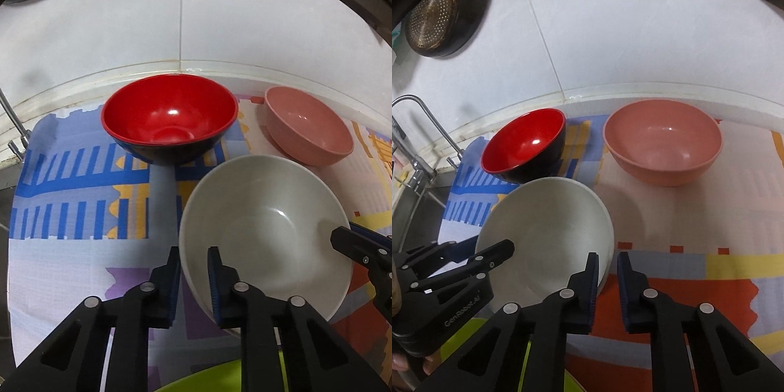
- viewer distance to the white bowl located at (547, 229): 7.1 inches
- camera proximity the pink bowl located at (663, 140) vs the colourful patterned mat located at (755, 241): the colourful patterned mat
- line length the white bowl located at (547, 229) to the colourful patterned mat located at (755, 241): 8.5 inches
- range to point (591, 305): 2.8 inches
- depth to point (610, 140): 7.4 inches
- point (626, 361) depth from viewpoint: 4.2 inches
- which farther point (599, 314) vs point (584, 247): point (584, 247)
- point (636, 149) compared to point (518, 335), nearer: point (518, 335)
